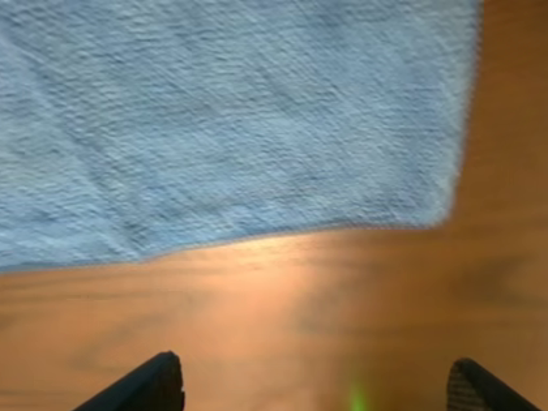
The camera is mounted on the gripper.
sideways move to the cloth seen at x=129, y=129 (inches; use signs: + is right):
-3
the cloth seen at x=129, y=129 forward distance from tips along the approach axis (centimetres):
9
